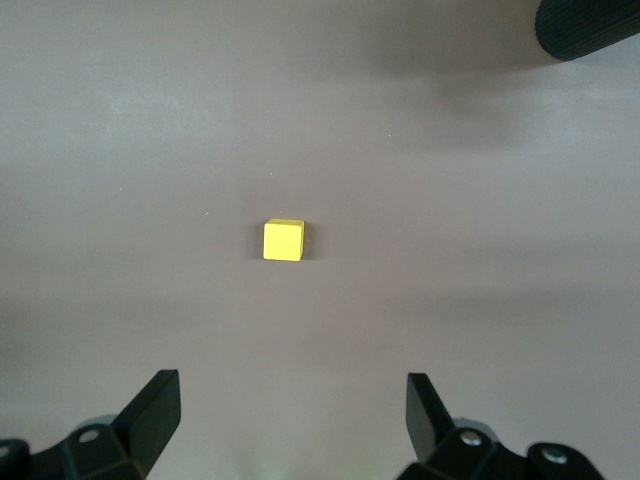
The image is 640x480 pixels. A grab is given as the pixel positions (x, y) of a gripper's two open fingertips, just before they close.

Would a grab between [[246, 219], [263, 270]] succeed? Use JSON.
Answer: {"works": false, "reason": "slips"}

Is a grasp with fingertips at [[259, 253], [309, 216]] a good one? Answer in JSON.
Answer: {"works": true}

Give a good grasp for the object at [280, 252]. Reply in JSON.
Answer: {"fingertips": [[260, 236], [310, 240]]}

